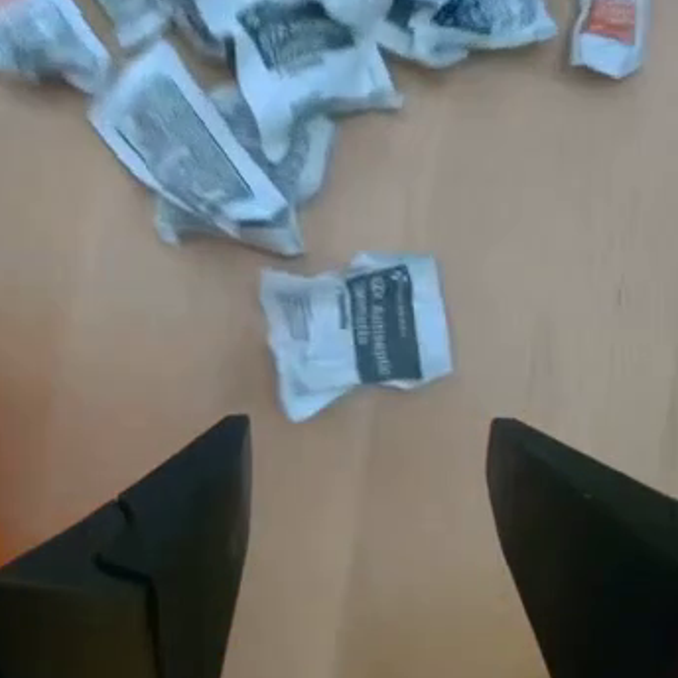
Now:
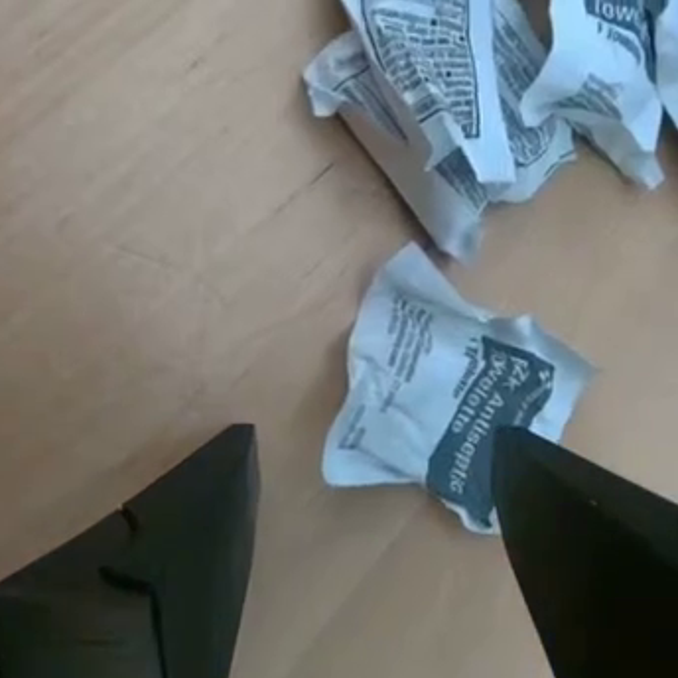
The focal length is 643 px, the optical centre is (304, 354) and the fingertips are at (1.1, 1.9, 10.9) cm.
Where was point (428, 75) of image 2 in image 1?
[206, 185]
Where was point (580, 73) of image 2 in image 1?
[285, 107]
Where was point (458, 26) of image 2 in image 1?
[207, 141]
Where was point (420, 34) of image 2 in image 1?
[191, 163]
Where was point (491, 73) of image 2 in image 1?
[240, 150]
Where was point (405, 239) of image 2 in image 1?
[261, 269]
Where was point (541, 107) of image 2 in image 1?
[282, 140]
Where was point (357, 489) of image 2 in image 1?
[319, 412]
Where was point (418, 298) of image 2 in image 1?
[292, 293]
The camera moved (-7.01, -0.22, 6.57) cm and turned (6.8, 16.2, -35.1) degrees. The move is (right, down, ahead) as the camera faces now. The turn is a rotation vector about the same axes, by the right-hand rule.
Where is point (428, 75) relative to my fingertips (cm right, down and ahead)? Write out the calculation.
Same point in image 1: (206, 185)
Lens distortion: small
With the camera's turn undone = (206, 185) rotated by (-6.8, -16.2, 35.1) degrees = (125, 171)
Parallax in x = 125 − 428 = -303 px
Pixels from centre = 125 − 304 = -179 px
Depth = (focal length × move right − pixels from centre × move ahead) / parallax = (643 × (-7.01) − (-179) × 6.57) / (-303) = (-4507.43 − (-1176.03)) / (-303) = -3331.4 / (-303) = 11.0 cm
Right of the camera = (x − centre x) × depth / focal length = (428 − 304) × 11.0 / 643 = 2.1 cm
Down from the camera = (y − centre y) × depth / focal length = (75 − 354) × 11.0 / 643 = -4.8 cm
From the fingertips = (right, down, depth) − fingertips = (2.1, -4.8, 11.0) − (1.1, 1.9, 10.9) = (1.0, -6.7, 0.1) cm
Between the fingers? no
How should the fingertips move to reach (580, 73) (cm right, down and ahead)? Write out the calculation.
Same point in image 1: (285, 107)
Lens distortion: small
With the camera's turn undone = (285, 107) rotated by (-6.8, -16.2, 35.1) degrees = (236, 163)
Parallax in x = 236 − 580 = -344 px
Pixels from centre = 236 − 304 = -68 px
Depth = (focal length × move right − pixels from centre × move ahead) / parallax = (643 × (-7.01) − (-68) × 6.57) / (-344) = (-4507.43 − (-446.76)) / (-344) = -4060.67 / (-344) = 11.8 cm
Right of the camera = (x − centre x) × depth / focal length = (580 − 304) × 11.8 / 643 = 5.1 cm
Down from the camera = (y − centre y) × depth / focal length = (73 − 354) × 11.8 / 643 = -5.2 cm
From the fingertips = (right, down, depth) − fingertips = (5.1, -5.2, 11.8) − (1.1, 1.9, 10.9) = (4.0, -7.1, 0.9) cm
Between the fingers? no
